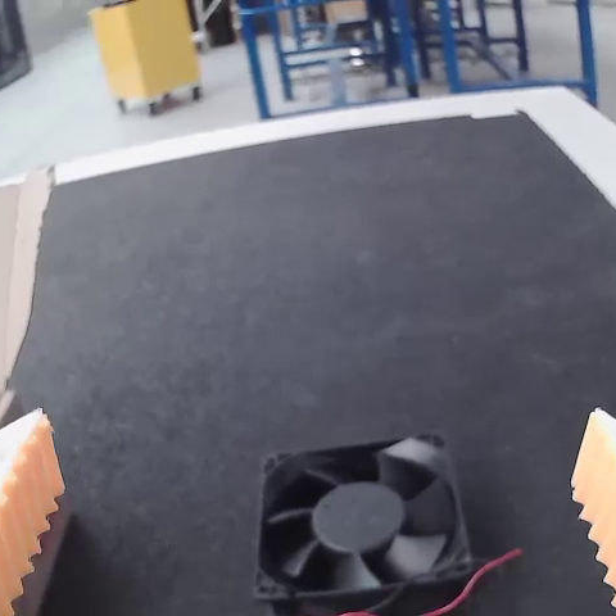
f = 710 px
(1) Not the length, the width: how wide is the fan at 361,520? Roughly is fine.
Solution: About 9 centimeters.
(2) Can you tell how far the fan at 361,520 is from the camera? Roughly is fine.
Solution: About 31 centimeters.
